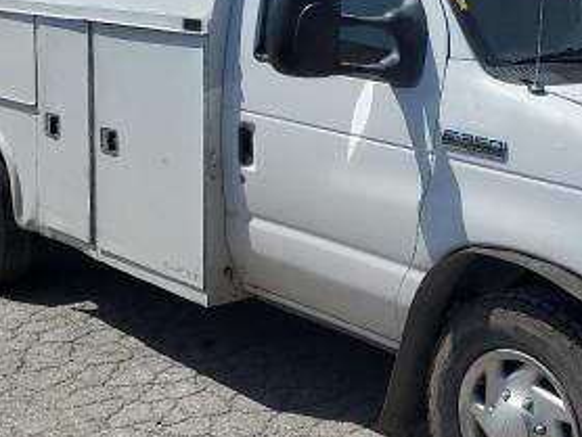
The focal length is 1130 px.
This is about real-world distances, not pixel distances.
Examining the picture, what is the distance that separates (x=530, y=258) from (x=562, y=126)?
0.43m

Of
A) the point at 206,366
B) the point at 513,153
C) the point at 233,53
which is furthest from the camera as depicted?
the point at 206,366

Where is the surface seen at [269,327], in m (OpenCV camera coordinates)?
(-0.11, 0.56, 5.81)

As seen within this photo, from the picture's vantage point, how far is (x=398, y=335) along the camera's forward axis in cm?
404

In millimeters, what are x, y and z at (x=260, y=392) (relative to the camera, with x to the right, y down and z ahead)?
(-129, 765, 5018)

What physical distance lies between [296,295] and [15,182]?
2126 mm

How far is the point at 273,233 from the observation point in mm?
4415

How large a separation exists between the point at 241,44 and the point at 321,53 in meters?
0.82

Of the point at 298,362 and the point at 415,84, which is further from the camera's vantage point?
the point at 298,362

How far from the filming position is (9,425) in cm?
470

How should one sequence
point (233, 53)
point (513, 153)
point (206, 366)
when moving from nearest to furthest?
point (513, 153) < point (233, 53) < point (206, 366)

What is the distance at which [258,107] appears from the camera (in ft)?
14.4

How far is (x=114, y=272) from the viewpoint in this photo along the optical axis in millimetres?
6815

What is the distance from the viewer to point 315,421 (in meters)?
4.70

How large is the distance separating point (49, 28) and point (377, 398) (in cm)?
233

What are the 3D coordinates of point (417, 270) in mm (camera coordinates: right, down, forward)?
(434, 180, 3844)

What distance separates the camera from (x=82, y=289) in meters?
6.50

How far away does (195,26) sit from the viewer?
4.50 meters

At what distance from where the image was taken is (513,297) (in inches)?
139

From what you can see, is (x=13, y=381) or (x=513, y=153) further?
(x=13, y=381)

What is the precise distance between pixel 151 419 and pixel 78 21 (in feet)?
5.97

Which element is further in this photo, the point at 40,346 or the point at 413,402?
the point at 40,346

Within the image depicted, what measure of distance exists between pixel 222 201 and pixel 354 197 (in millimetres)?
772
